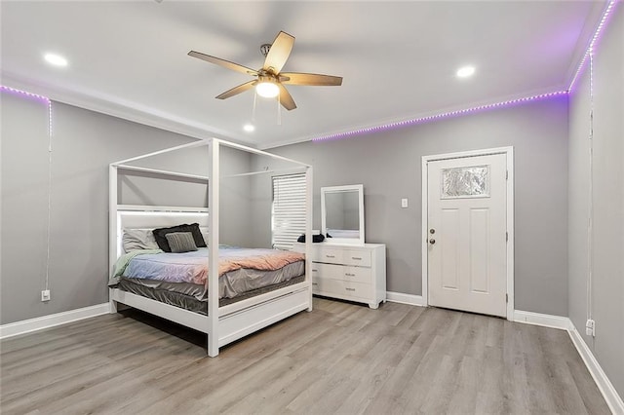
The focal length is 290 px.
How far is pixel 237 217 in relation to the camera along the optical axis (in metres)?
5.41

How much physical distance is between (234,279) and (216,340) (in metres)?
0.54

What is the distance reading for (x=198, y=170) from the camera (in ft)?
15.6

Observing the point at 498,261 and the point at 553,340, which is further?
the point at 498,261

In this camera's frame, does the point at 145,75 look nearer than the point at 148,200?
Yes

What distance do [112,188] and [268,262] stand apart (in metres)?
2.26

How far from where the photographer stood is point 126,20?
2104 millimetres

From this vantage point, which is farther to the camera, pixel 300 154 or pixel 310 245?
pixel 300 154

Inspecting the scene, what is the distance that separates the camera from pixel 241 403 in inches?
73.3

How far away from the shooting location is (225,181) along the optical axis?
208 inches

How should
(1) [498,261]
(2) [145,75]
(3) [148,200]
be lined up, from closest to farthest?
(2) [145,75] < (1) [498,261] < (3) [148,200]

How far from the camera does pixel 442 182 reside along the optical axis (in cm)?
380

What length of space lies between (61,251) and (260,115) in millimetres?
2892

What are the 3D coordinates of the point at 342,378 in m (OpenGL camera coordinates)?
(0.23, -1.27, -2.15)

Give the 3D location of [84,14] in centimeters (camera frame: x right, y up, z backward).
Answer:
(-160, 136, -204)

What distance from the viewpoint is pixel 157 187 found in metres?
4.18

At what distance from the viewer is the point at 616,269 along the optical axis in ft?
5.81

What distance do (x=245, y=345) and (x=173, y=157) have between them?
10.0 feet

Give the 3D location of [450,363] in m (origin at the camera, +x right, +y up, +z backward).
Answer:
(1.13, -1.27, -2.36)

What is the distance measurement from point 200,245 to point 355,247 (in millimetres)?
2287

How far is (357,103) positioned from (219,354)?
3119mm

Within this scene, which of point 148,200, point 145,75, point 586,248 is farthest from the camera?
point 148,200

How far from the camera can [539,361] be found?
2385mm
